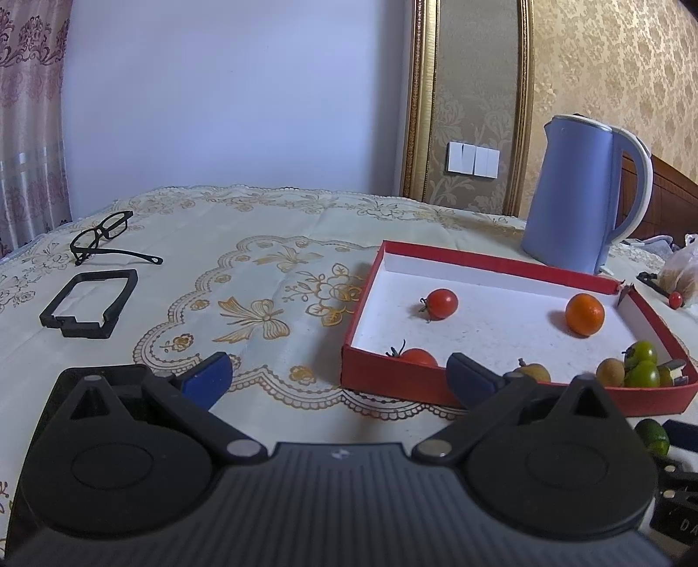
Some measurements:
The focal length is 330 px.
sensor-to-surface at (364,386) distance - 188 mm
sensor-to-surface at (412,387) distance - 178 mm
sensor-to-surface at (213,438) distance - 63 mm
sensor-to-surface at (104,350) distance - 199 mm
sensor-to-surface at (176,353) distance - 208 mm
